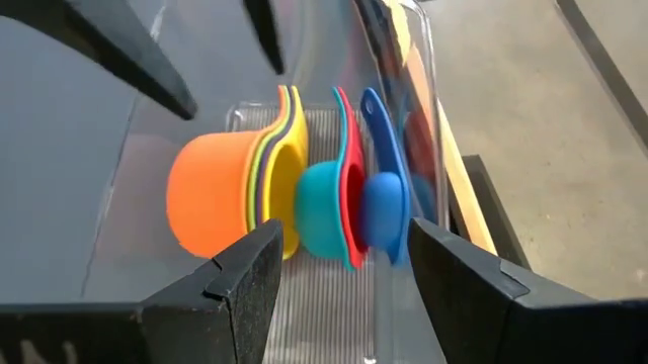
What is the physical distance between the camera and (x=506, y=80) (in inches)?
44.56

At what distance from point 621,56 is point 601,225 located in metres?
0.64

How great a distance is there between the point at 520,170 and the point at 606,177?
0.849 feet

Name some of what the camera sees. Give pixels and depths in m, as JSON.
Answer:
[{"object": "light blue cup", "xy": [323, 211], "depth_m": 0.173}]

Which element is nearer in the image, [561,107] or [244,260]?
[244,260]

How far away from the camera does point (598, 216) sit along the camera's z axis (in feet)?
3.18

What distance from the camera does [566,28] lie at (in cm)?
118.9

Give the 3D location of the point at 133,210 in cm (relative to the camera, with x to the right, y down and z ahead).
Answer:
(-13.6, 2.2, 23.3)

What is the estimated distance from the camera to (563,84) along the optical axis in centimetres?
111.5

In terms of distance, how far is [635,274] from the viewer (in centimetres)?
91.4

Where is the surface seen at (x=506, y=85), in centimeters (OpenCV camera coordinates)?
(63.3, -32.7, 112.5)

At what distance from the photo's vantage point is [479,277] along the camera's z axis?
0.07 m

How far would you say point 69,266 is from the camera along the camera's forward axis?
222 mm

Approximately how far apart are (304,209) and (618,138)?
1297 mm

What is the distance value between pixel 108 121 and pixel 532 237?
3.519 feet

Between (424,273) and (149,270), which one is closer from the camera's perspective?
(424,273)

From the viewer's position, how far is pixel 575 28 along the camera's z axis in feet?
3.89

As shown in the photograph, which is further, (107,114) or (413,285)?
(107,114)
